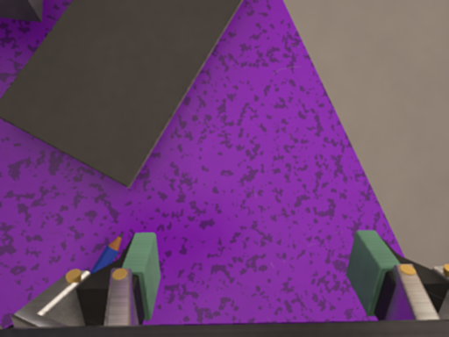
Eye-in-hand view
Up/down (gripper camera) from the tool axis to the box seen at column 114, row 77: up
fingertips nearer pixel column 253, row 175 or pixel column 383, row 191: pixel column 253, row 175
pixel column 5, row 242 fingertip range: 15.8 cm
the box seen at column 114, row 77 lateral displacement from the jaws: 7.7 cm to the left
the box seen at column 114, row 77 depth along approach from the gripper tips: 9.0 cm
